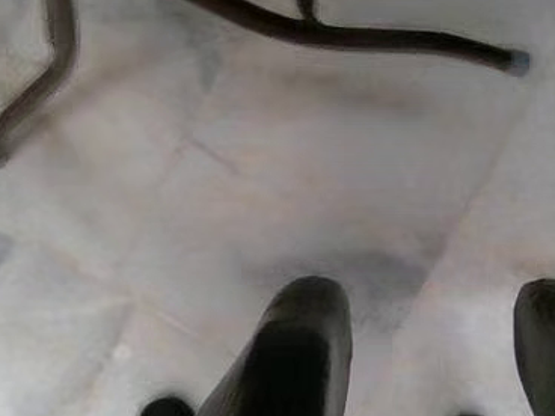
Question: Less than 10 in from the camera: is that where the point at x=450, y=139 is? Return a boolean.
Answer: False

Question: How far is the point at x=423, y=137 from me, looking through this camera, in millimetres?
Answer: 661 mm

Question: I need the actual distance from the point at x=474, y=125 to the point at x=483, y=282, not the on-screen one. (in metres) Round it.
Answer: 0.17 m

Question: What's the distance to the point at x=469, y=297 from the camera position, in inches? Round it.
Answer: 24 in

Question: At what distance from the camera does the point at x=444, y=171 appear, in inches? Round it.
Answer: 26 in

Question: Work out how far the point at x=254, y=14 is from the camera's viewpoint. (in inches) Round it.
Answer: 21 in

